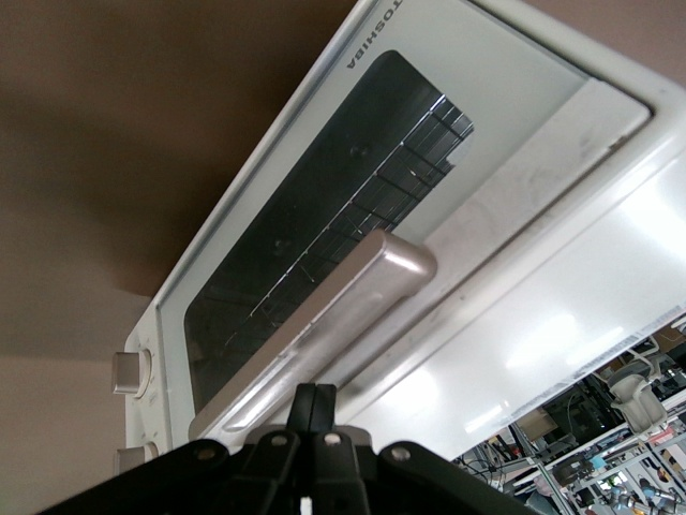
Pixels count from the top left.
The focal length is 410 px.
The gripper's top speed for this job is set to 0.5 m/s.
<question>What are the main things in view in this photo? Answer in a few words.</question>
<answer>Toaster oven, black gripper, chair, cluttered shelves</answer>
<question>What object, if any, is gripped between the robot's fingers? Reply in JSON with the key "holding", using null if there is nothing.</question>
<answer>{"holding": null}</answer>
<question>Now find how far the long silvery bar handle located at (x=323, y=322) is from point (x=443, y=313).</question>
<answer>Best guess: 4.2 cm.</answer>
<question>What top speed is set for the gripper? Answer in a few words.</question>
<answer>0.5 m/s</answer>
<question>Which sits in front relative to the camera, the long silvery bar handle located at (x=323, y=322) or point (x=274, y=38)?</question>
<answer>The long silvery bar handle located at (x=323, y=322).</answer>
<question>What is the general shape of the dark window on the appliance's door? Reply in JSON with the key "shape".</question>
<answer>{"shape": "rounded rectangle"}</answer>
